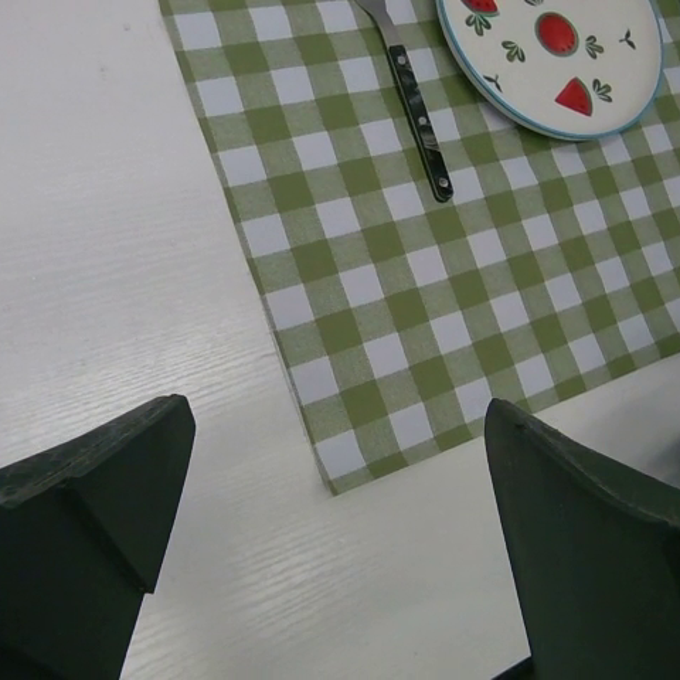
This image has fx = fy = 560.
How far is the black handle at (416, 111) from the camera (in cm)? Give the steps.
Actual size ≈ 11.7 cm
Edge pixels: (394, 46), (446, 201)
Size in the image = sqrt((446 - 394)^2 + (201 - 46)^2) = 163 px
Depth = focal length * actual size / size in the image = 560 * 11.7 / 163 = 40.2 cm
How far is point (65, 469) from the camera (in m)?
0.091
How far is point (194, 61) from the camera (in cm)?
35.4
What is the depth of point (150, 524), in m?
0.120
